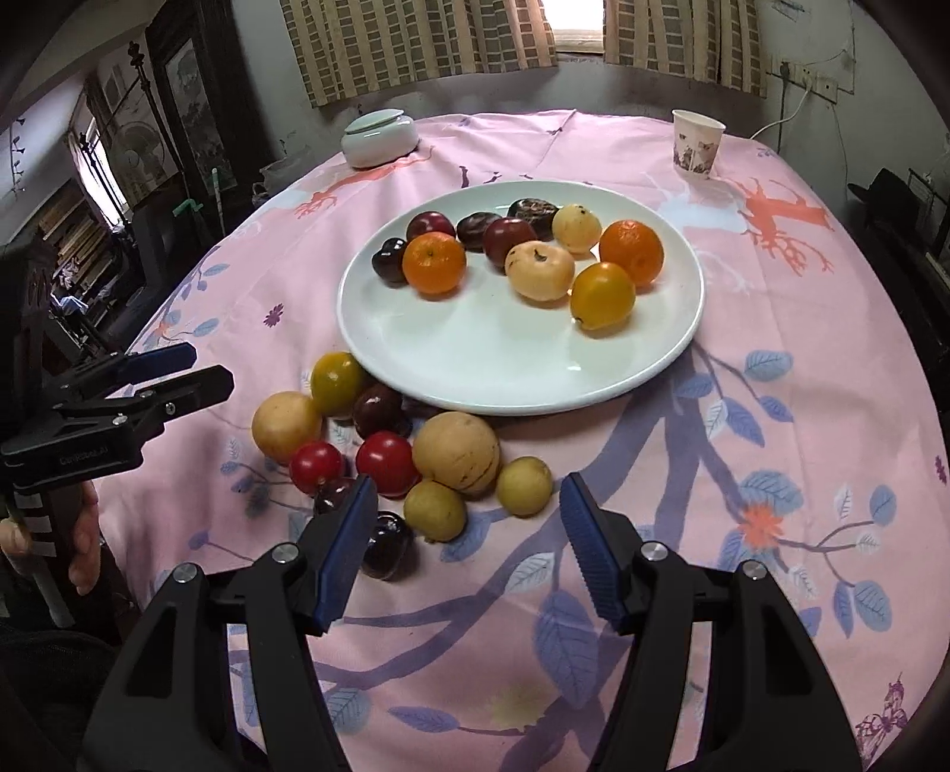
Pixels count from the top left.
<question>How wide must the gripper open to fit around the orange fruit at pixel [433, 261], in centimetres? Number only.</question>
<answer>4.5</answer>
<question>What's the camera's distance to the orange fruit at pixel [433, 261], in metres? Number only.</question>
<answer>0.236</answer>
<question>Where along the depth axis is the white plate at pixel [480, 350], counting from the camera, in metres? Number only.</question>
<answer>0.223</answer>
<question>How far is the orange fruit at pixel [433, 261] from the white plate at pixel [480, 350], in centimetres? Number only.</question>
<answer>7.0</answer>
